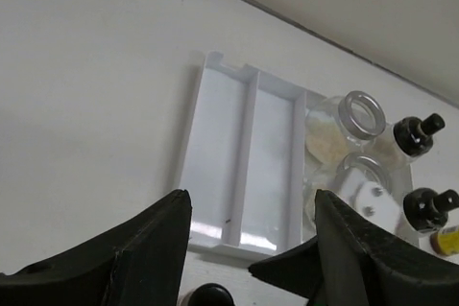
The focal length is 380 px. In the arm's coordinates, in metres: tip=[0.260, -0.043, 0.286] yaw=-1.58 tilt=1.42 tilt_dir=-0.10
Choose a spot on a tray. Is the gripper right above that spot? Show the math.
Tray: at (246, 161)
Spot straight below the gripper: (126, 295)
Error right in the image ≈ 0.119 m
Error up in the image ≈ 0.171 m
Image right, in the arm's axes = (cos(yaw), sin(yaw)) = (cos(-1.58), sin(-1.58)) = (-0.009, -1.000)
Image up, in the arm's axes = (-sin(yaw), cos(yaw)) = (1.000, -0.009)
Move = error right · image right + error up · image up = 0.119 · (-0.009, -1.000) + 0.171 · (1.000, -0.009) = (0.170, -0.121) m
Target = tip + move = (0.260, -0.043) + (0.170, -0.121) = (0.430, -0.164) m
Distance to move = √(0.170² + (-0.121)²) = 0.209 m
Lined up (within 0.02 m)? 0.209 ≥ 0.02, so no
